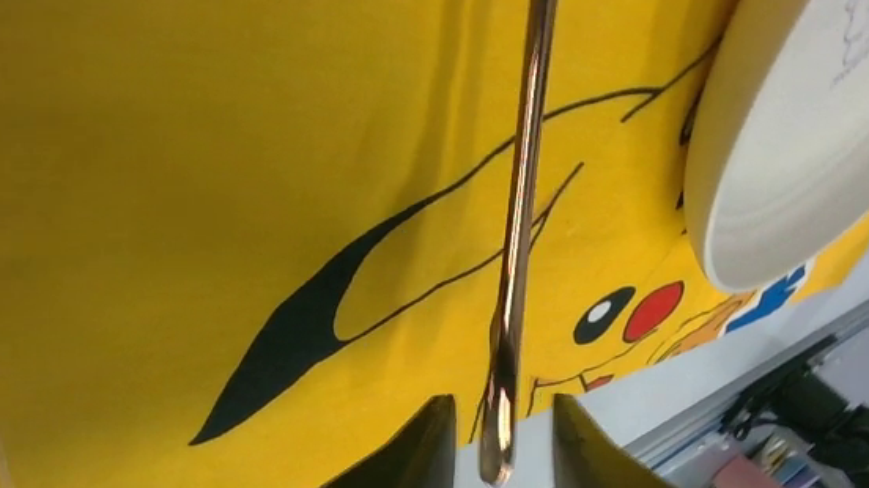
Along the gripper's forward direction, how far do the fingertips have left to the gold fork @ (x=520, y=189)? Give it in millimetres. Format: JSON
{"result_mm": 16}
Is my end effector aligned on the gold fork @ (x=520, y=189) inside 30 millimetres? Format: JSON
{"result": false}
Do we move right or left to line up with the white plate @ (x=838, y=95)? Format: JSON
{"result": "right"}
What's the approach-axis offset to the white plate @ (x=838, y=95) from the fingertips? Give it in millimetres. Format: JSON
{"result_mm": 124}
